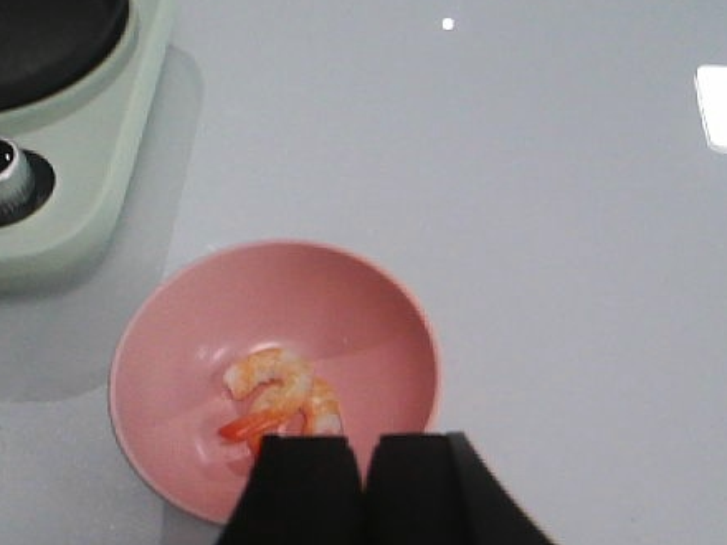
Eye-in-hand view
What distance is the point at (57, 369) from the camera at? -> Estimated at 39.7 cm.
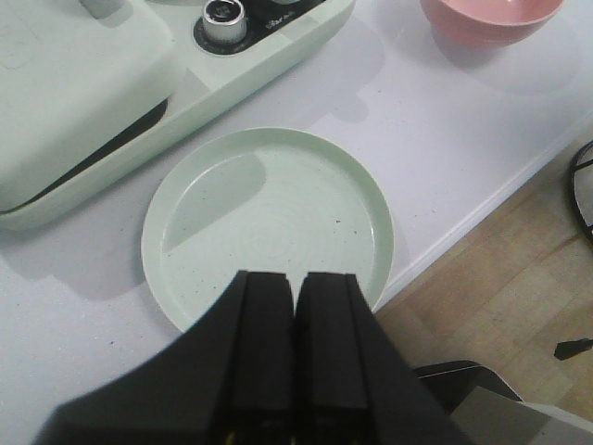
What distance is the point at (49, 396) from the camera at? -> Estimated at 29.8 cm.
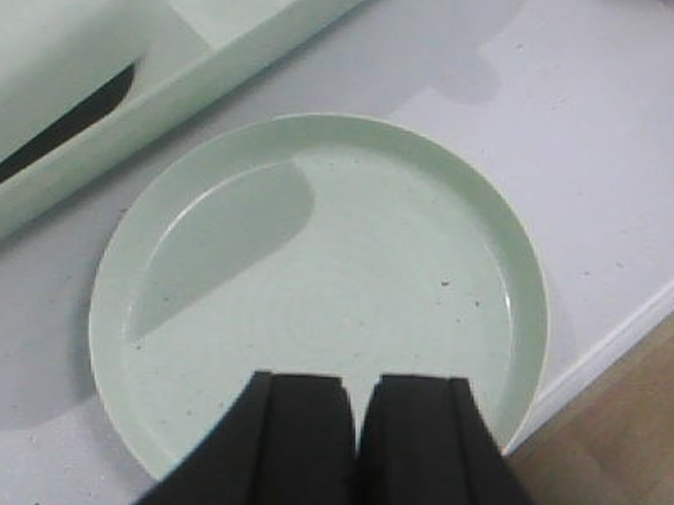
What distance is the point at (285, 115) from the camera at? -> Estimated at 39.7 cm.
